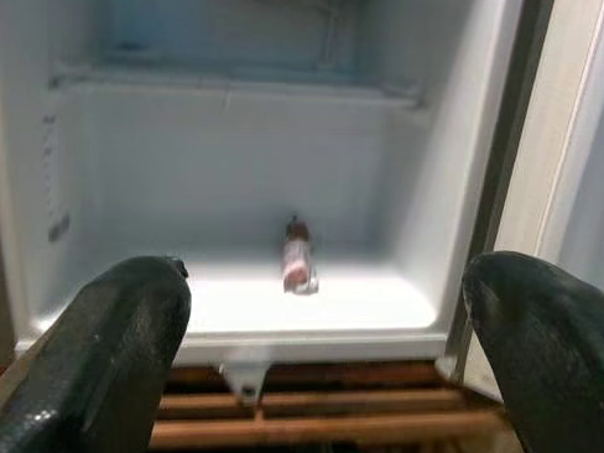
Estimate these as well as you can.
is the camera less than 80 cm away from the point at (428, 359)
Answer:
yes
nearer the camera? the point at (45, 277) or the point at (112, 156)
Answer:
the point at (45, 277)
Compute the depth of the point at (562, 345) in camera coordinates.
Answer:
7.1 cm
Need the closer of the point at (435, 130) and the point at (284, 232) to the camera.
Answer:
the point at (435, 130)
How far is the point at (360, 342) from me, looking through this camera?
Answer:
44.9 cm
